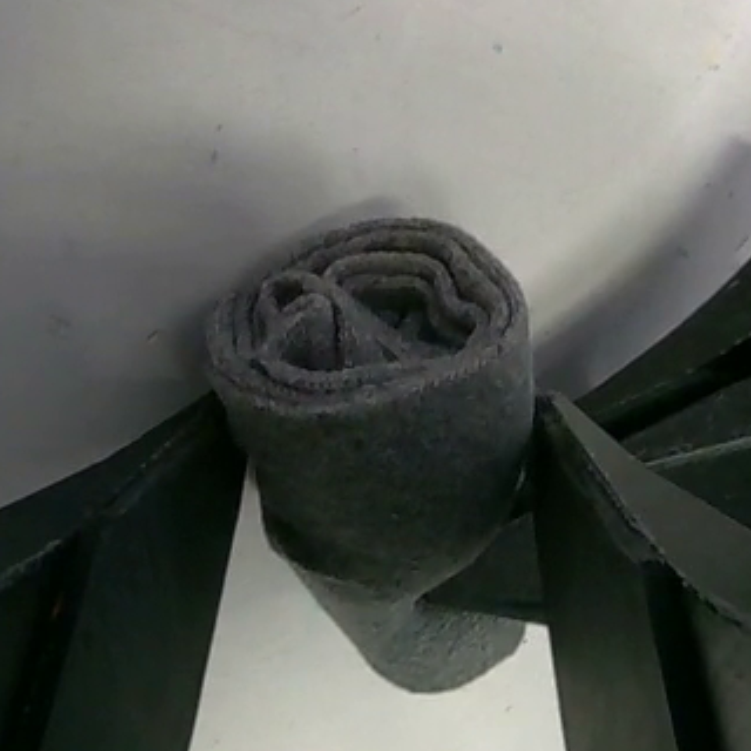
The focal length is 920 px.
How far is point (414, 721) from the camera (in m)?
0.251
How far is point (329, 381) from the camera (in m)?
0.122
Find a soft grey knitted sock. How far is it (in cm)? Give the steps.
Location: (369, 364)
Edges: (262, 506), (532, 408)
Size in pixels = √((532 - 262)² + (506 - 408)²) = 287 px
True size ≈ 4.2 cm
Distance from the camera = focal length · true size / size in pixels = 920 · 4.2 / 287 = 13.5 cm
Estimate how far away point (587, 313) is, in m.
0.212
